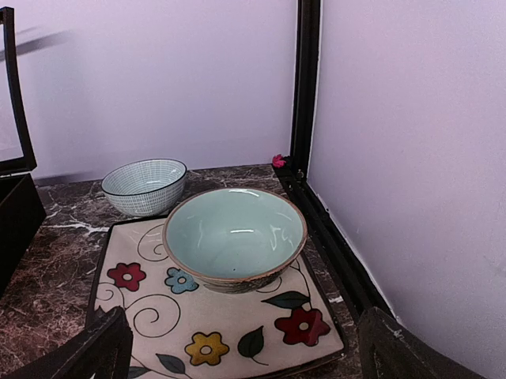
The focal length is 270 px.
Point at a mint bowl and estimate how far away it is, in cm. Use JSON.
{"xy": [234, 237], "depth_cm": 25.8}
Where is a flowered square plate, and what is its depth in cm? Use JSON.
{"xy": [159, 317], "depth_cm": 21.2}
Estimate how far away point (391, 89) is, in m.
0.251
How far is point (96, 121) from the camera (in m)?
0.418
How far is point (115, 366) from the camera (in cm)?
7.8
